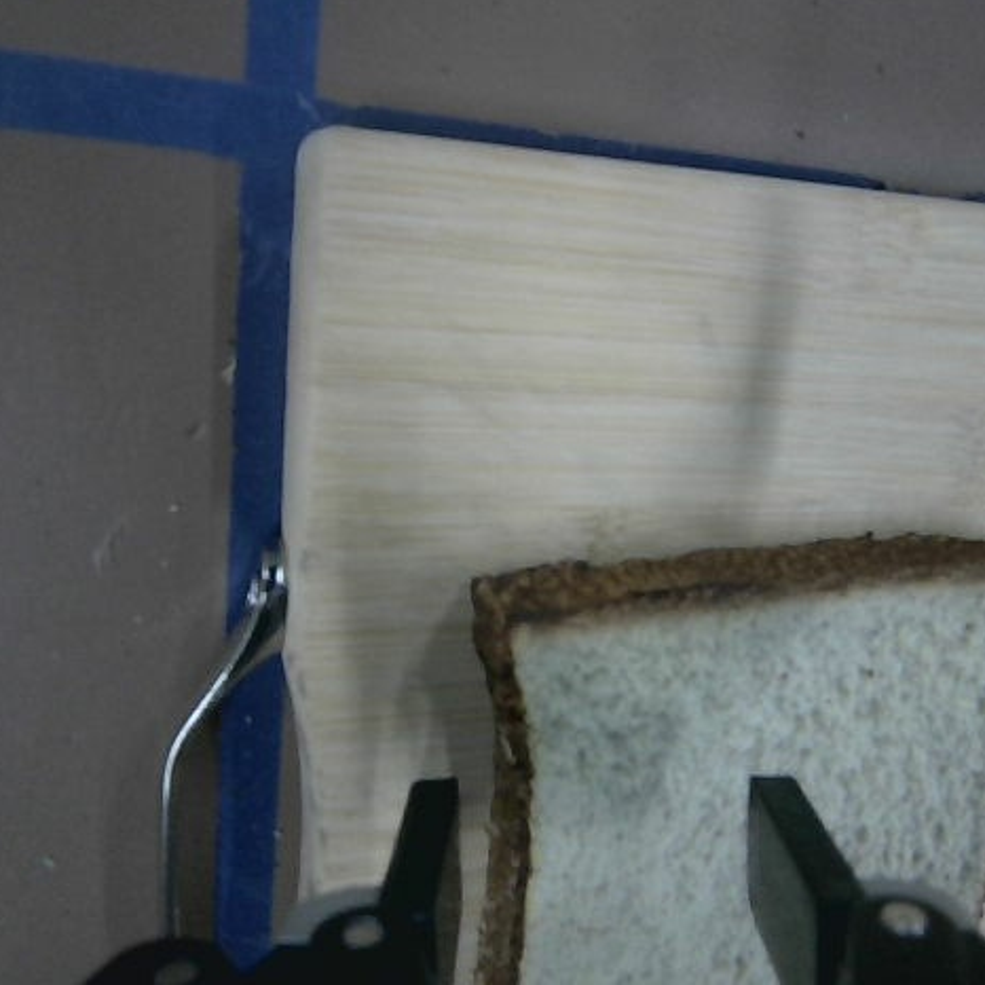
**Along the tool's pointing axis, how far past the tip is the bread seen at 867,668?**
0.013 m.

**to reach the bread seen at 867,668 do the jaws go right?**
Yes.

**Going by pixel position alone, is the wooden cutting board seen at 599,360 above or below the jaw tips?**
Above.

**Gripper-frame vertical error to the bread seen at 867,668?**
Up 0.023 m.

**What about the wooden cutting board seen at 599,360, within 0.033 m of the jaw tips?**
No.

